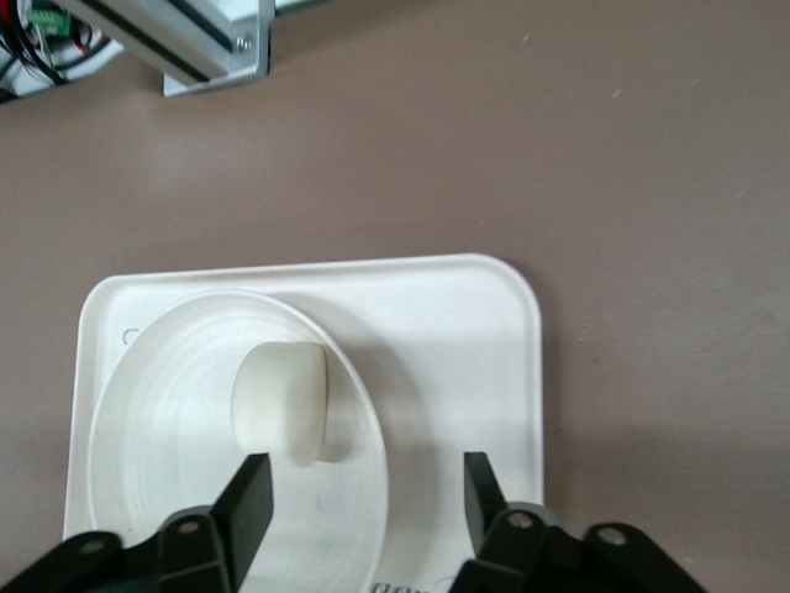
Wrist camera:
lateral delta fingertips to the plate at pixel <166, 454>
Give it in inches. Format: JSON Positive means left. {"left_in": 5.3}
